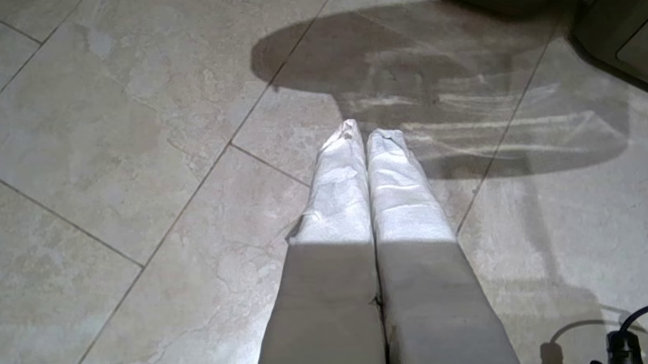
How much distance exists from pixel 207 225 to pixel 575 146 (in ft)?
1.72

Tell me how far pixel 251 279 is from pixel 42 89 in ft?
1.38

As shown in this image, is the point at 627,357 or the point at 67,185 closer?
the point at 627,357

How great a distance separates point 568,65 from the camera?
2.620ft

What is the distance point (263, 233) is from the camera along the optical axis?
70.0 cm

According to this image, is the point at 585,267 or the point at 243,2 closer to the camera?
the point at 585,267

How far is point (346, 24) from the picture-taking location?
816 mm

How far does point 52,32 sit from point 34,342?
18.01 inches

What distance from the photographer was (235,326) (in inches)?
25.87

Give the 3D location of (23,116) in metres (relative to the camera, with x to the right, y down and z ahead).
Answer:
(-0.430, -0.094, 0.746)

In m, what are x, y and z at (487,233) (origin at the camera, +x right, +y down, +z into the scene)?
(0.215, 0.069, 0.706)

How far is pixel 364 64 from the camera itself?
0.79m

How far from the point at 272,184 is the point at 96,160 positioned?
24.7 centimetres

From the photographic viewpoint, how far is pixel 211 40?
2.623ft

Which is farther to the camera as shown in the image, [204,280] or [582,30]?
[582,30]

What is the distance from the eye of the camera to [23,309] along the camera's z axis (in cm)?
65.6

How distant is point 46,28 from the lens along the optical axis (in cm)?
80.0

